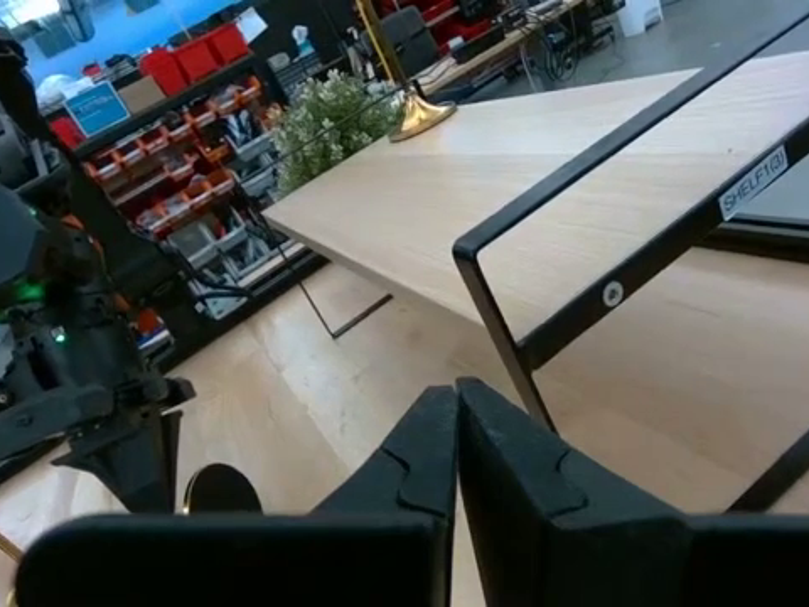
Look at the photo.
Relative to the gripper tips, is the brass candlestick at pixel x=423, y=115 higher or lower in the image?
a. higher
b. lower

a.

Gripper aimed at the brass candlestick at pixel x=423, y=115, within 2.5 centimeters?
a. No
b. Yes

a.

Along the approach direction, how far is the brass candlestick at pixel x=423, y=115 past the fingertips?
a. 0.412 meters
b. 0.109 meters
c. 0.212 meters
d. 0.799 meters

a.

